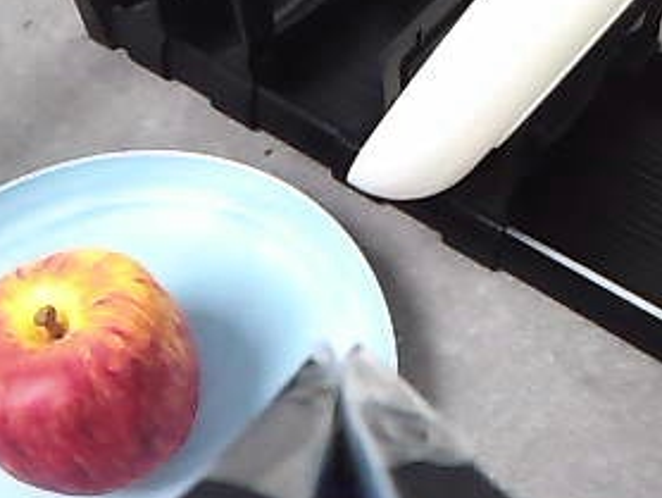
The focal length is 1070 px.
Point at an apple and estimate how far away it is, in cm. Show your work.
Location: (75, 360)
Endpoints: (33, 262), (122, 485)
Span in the image = sqrt((122 - 33)^2 + (485 - 262)^2) = 240 px
Actual span ≈ 7.3 cm
Depth = focal length * actual span / span in the image = 1070 * 7.3 / 240 = 32.5 cm
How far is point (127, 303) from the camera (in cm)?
31.9
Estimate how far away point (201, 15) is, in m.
0.462
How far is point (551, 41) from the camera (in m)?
0.260
